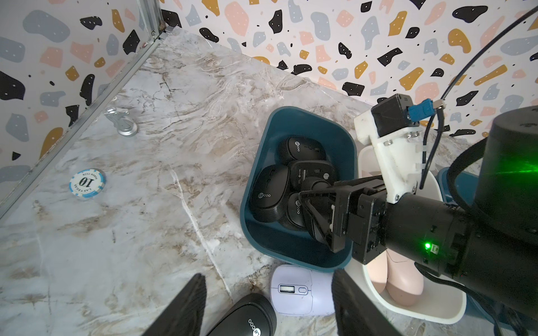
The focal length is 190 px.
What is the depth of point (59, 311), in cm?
21.6
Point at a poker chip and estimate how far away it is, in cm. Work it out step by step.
Position in the image: (88, 181)
Opposite edges: (78, 172), (96, 194)
Size in pixels = sqrt((96 - 78)**2 + (194 - 172)**2) = 28 px
Physical size ~ 4.3 cm
Distance = focal length * physical size / size in pixels = 190 * 4.3 / 28 = 29.2 cm
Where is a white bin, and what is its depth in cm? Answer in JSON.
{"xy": [440, 306], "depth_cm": 27.4}
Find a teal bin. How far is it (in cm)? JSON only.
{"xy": [292, 246], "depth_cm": 29.6}
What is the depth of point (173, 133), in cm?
34.2
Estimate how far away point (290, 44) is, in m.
0.460
